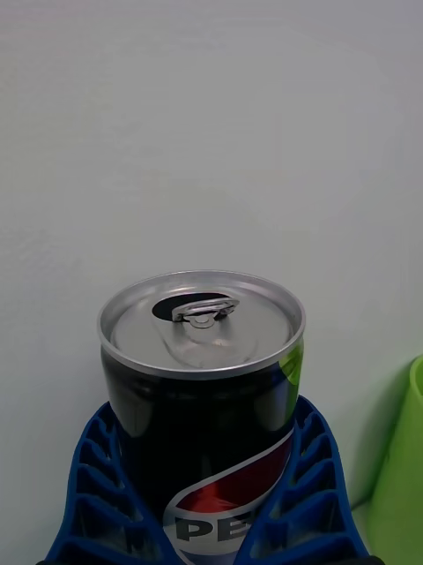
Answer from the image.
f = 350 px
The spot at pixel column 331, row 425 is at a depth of 32 cm.
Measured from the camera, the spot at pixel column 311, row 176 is 21 cm away.
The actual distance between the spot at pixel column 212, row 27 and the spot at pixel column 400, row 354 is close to 31 cm.
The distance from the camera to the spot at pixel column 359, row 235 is 24 cm.
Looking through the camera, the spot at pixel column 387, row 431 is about 38 cm away.
